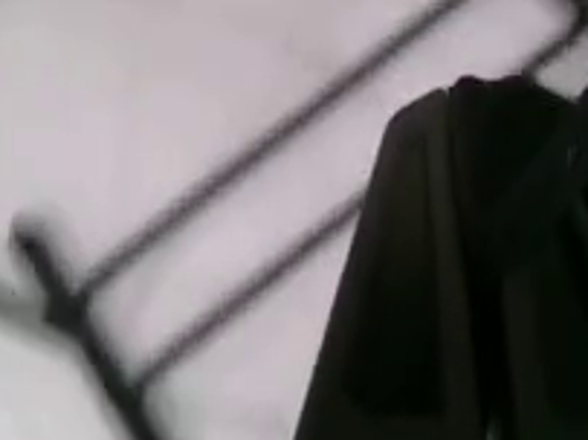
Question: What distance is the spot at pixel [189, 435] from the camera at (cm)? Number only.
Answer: 104.7

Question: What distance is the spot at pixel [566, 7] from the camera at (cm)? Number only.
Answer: 110.4

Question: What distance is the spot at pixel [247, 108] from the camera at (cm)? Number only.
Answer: 118.9

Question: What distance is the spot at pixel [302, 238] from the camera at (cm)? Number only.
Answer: 109.8

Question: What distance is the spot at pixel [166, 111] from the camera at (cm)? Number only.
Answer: 122.4

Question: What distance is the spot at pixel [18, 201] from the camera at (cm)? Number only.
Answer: 123.5

